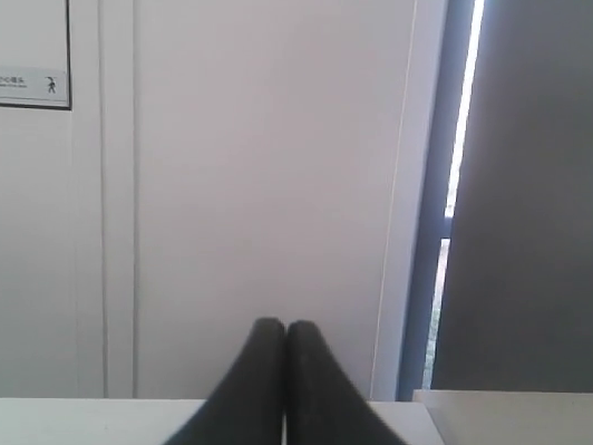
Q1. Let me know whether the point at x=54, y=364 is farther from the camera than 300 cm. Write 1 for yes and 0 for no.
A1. 0

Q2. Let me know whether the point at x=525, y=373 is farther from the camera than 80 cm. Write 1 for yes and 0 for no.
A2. 1

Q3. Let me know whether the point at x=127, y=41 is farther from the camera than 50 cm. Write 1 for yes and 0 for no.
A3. 1

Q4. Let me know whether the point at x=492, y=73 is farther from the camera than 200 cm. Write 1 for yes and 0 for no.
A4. 0

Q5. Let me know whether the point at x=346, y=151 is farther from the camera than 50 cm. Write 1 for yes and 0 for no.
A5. 1

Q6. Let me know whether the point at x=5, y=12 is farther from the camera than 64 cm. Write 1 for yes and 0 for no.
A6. 1

